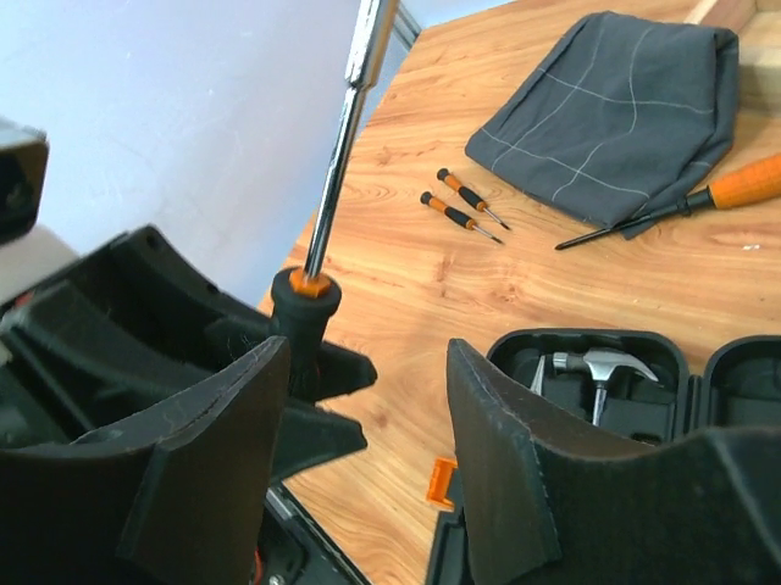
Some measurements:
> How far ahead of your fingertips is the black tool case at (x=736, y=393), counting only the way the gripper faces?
5.2 cm
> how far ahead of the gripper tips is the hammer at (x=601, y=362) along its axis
9.2 cm
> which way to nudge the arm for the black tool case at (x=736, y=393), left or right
right
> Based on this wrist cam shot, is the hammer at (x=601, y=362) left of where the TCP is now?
nope
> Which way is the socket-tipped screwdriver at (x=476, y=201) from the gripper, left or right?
right
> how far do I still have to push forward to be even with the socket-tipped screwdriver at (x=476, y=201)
32.2 cm
